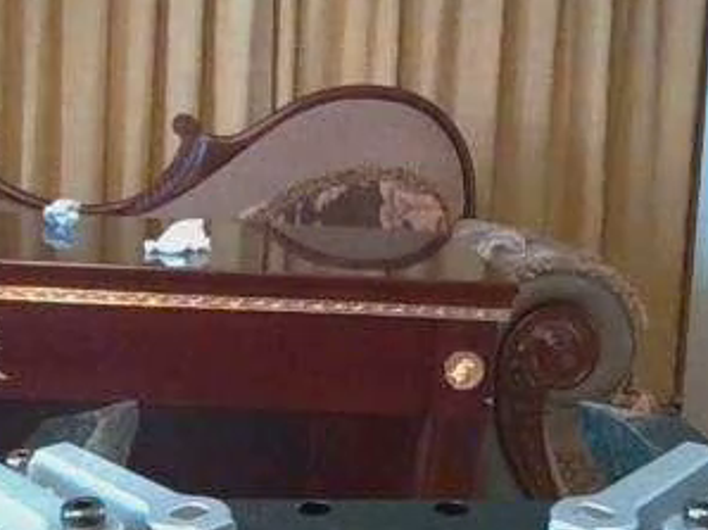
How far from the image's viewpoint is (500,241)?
212.1 cm

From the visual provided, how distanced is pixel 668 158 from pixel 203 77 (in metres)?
1.621

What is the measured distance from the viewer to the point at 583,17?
312.7 centimetres

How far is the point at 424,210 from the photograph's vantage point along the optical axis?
2.331m

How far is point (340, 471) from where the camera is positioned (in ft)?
4.811

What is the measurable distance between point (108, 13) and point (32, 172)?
583 mm

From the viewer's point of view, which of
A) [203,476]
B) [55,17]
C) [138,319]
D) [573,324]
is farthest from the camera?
[55,17]

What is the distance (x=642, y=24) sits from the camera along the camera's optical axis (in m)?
3.185

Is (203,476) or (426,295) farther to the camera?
(203,476)

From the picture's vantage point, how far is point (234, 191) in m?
2.528

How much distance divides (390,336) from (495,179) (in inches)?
89.04

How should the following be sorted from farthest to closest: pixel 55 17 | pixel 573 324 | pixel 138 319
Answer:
pixel 55 17 → pixel 573 324 → pixel 138 319

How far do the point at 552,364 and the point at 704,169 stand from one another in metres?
1.268

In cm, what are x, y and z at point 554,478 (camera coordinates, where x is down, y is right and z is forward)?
(40.9, 38.4, 183.0)

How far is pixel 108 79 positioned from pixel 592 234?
1.698m

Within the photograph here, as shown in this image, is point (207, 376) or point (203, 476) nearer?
point (207, 376)

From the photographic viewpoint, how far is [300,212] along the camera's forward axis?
2288 mm

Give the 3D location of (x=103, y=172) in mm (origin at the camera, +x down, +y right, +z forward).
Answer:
(-309, -834, 3053)

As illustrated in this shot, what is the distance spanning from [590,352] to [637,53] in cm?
173.9

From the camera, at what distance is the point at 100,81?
300.0 centimetres

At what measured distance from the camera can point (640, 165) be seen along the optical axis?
3251mm

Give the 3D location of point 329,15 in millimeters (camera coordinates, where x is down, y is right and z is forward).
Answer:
(-841, -84, 3087)

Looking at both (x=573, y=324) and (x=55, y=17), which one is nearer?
(x=573, y=324)
